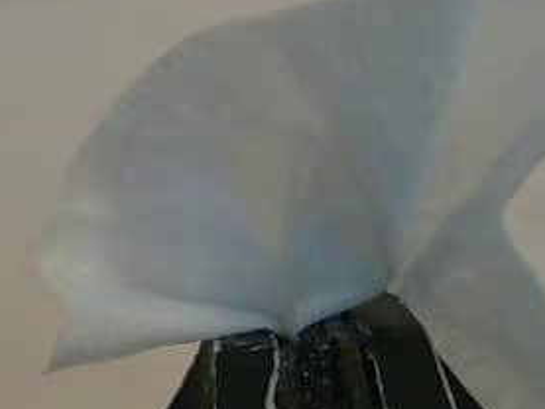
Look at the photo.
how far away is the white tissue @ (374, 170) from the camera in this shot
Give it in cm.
Its depth is about 9.5cm.

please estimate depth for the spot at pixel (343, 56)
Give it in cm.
Its depth is about 10.3cm.

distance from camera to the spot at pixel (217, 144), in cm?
Somewhere near 9.2cm.

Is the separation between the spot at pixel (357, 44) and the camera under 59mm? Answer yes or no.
No.

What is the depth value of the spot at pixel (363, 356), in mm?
79mm, roughly.

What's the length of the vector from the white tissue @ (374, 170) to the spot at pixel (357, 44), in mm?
My estimate is 22mm.

